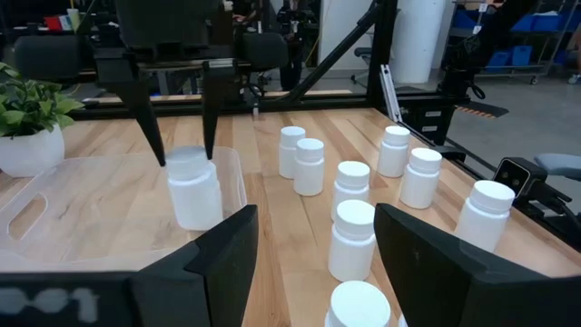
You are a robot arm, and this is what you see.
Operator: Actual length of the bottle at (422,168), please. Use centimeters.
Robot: 7.7
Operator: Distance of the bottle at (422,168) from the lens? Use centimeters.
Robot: 35.5
